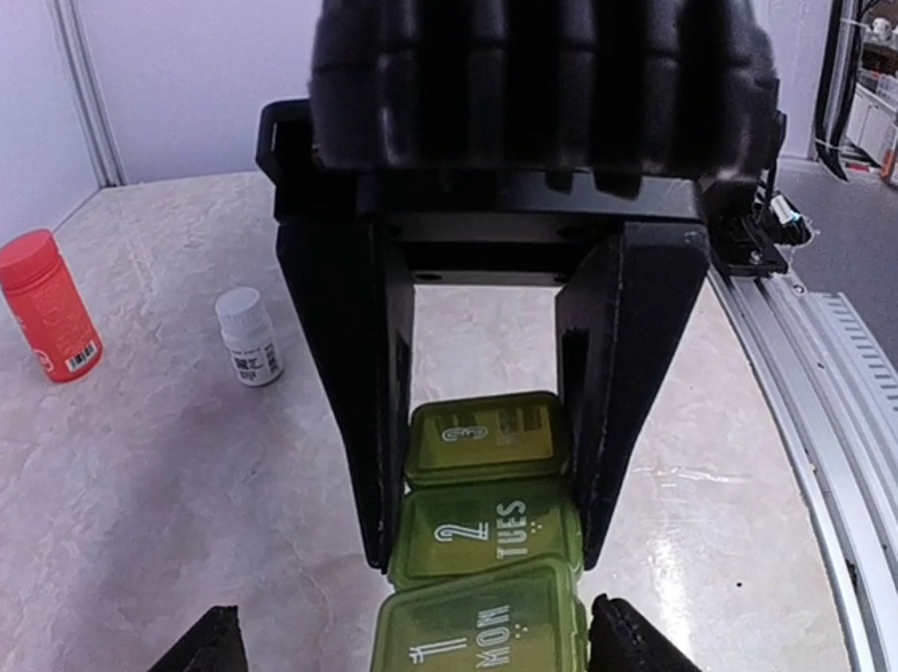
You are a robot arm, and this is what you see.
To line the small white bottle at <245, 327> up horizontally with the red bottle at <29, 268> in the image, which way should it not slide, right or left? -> right
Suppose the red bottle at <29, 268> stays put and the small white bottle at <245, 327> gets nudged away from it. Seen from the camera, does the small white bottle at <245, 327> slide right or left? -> right
